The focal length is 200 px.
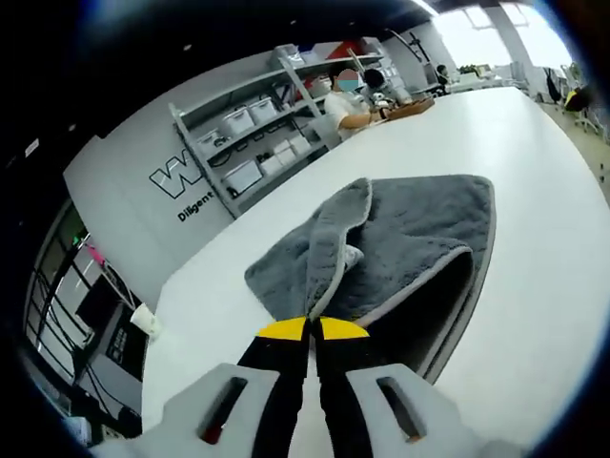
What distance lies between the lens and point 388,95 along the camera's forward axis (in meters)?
1.770

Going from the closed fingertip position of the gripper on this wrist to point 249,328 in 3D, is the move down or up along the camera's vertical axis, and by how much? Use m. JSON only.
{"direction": "down", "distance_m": 0.098}

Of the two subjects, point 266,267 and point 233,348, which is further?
point 266,267

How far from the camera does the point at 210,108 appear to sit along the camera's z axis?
6.046ft

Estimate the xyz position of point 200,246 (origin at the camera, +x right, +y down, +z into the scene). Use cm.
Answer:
(-137.9, 22.8, 231.4)

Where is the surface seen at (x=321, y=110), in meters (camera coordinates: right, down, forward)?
(0.208, -1.871, 2.799)

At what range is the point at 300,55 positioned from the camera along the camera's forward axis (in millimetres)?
2149

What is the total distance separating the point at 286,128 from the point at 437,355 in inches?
124.55

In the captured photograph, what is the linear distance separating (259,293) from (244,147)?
103.07 inches

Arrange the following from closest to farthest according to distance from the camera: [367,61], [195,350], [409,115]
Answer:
[195,350]
[409,115]
[367,61]

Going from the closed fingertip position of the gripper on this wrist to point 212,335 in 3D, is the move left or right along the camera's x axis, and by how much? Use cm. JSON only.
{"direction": "left", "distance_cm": 16.7}

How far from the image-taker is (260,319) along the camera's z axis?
0.892ft

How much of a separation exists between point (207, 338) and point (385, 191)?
0.439 m

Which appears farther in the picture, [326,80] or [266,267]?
[326,80]

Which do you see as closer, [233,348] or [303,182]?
[233,348]

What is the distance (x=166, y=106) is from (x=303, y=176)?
248.5 cm

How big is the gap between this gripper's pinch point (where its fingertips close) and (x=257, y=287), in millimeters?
220

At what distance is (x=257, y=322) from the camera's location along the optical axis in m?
0.269

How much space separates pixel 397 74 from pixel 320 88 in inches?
94.90

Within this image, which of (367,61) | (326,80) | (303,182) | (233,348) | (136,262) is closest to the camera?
(233,348)

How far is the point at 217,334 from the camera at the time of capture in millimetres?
285

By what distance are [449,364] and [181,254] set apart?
2.681 meters

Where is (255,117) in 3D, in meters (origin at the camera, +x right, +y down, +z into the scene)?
(-0.581, -1.222, 1.936)

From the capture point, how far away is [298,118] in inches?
112.56

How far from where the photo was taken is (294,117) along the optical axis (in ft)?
9.263

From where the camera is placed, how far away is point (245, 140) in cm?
248.8

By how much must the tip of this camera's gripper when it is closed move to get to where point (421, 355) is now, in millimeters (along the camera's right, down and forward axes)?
(94, 51, -4)
